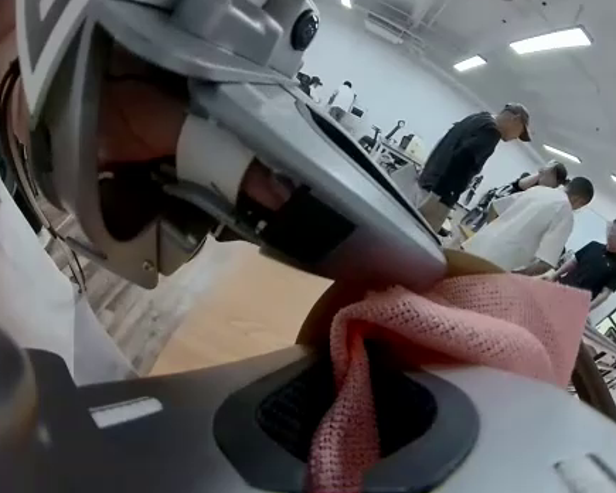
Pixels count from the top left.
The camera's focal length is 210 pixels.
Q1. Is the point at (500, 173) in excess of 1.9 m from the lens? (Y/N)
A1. Y

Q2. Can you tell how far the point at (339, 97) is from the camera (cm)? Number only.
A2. 402.4

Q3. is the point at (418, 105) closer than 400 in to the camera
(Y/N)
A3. Y

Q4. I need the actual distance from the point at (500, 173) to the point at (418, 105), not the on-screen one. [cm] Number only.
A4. 294.4

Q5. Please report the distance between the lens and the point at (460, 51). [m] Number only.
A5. 2.896

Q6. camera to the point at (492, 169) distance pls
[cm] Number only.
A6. 415.7

